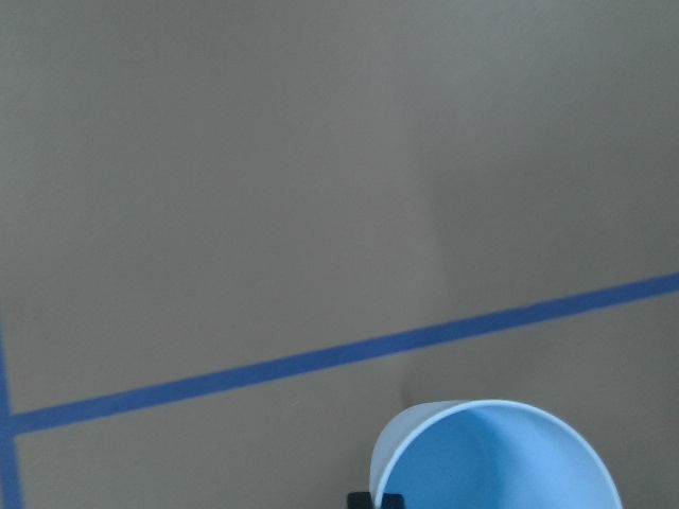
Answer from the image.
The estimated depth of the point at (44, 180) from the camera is 24.9 cm.
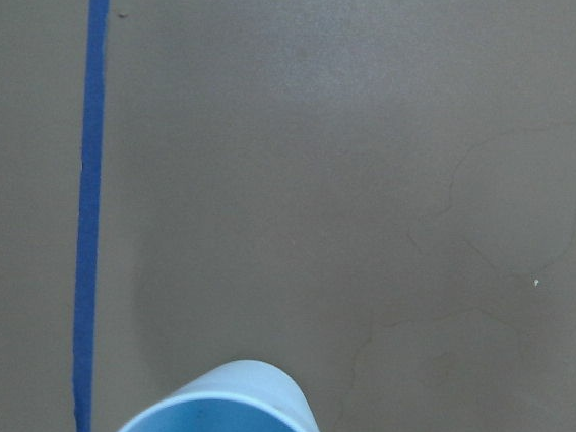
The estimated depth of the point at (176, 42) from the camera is 23.3 cm.
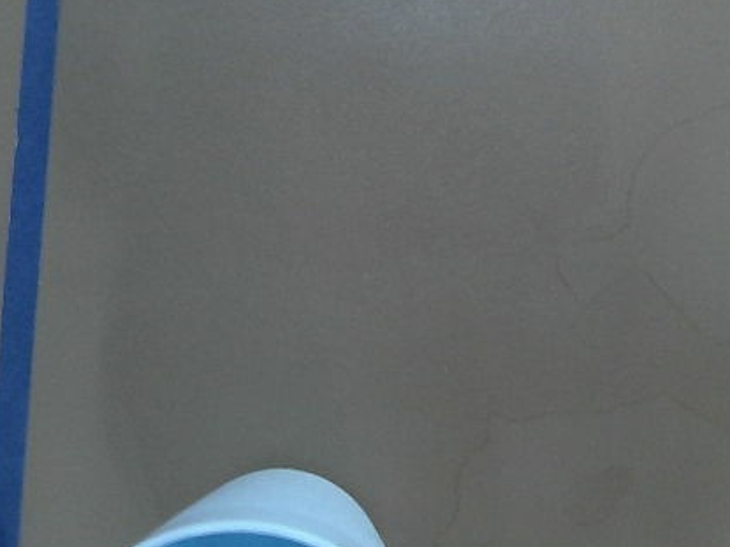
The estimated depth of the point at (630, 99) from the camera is 23.7 cm.
